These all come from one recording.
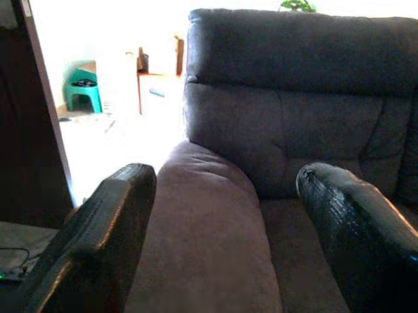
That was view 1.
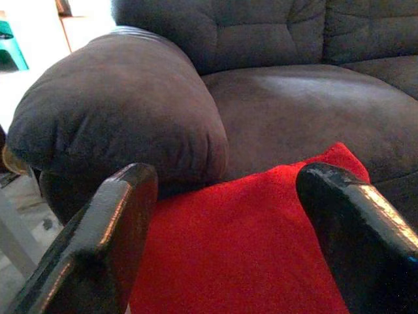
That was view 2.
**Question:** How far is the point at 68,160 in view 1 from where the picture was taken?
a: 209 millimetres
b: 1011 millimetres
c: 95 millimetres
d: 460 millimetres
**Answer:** b: 1011 millimetres

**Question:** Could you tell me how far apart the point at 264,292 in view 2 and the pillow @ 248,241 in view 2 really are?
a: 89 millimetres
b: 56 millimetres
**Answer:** b: 56 millimetres

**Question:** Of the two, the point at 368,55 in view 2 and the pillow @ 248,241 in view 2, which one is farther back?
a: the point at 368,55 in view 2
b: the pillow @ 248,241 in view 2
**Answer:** a: the point at 368,55 in view 2

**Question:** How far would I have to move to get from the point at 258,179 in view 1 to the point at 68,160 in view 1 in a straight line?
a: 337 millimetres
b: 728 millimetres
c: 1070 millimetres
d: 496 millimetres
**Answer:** b: 728 millimetres

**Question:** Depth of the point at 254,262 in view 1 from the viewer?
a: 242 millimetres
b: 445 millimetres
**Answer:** b: 445 millimetres

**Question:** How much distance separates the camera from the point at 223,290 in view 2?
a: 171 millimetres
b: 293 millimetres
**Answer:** b: 293 millimetres

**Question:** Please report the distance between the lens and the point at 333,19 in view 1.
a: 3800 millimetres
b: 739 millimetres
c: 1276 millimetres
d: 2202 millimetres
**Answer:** b: 739 millimetres

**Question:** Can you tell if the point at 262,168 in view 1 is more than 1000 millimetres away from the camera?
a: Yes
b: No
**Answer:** b: No

